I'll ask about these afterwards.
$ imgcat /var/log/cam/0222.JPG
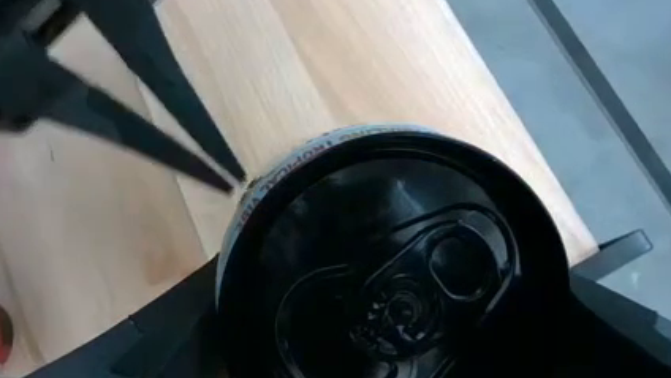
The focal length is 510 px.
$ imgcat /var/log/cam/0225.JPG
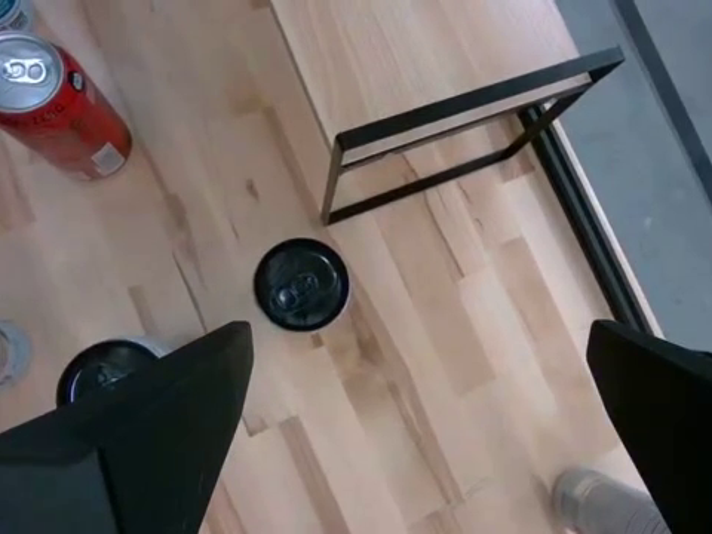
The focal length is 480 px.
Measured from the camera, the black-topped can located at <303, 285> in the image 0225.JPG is 0.28 m away.
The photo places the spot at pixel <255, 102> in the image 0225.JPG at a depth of 0.45 m.
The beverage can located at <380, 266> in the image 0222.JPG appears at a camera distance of 0.08 m.
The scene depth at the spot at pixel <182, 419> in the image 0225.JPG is 0.08 m.
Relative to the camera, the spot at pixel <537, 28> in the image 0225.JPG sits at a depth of 0.33 m.
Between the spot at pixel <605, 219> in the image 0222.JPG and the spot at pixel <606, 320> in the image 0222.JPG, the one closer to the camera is the spot at pixel <606, 320> in the image 0222.JPG.
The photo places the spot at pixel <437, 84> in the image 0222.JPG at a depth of 0.30 m.
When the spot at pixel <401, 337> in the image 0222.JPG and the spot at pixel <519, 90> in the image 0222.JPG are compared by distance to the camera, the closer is the spot at pixel <401, 337> in the image 0222.JPG.
